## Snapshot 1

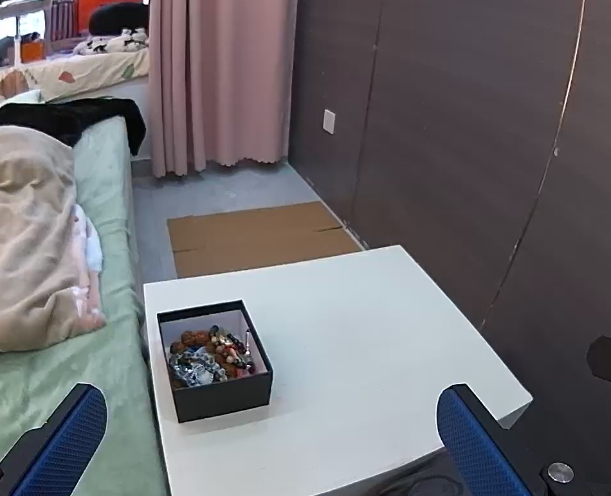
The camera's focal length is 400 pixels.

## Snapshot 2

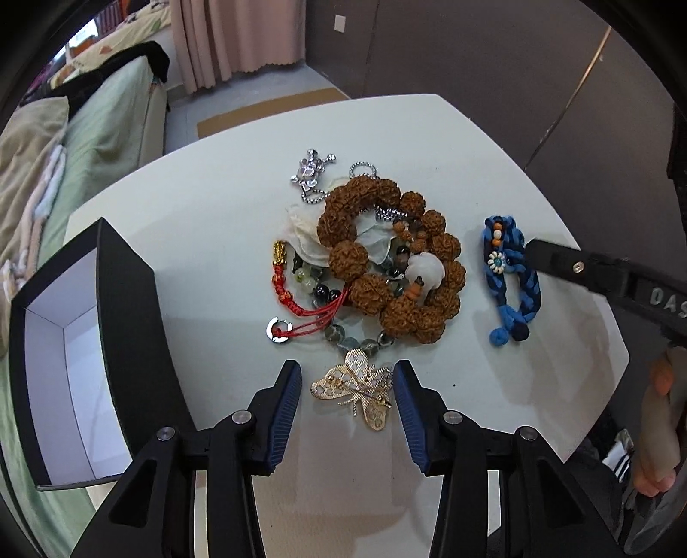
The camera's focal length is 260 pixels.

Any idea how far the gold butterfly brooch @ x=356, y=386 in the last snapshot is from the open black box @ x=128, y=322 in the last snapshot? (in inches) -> 4.4 inches
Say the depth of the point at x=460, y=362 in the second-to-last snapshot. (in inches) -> 19.1 inches
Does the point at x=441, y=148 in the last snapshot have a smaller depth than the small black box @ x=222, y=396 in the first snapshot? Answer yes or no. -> Yes
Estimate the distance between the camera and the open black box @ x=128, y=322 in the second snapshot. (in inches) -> 3.4 inches
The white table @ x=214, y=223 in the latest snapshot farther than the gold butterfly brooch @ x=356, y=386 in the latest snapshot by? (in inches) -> 1.2 inches
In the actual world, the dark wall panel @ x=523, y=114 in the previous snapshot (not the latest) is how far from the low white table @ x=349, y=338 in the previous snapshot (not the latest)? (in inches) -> 25.7 inches
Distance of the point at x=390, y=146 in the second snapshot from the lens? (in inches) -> 7.5 inches
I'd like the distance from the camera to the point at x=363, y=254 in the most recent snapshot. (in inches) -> 4.7 inches
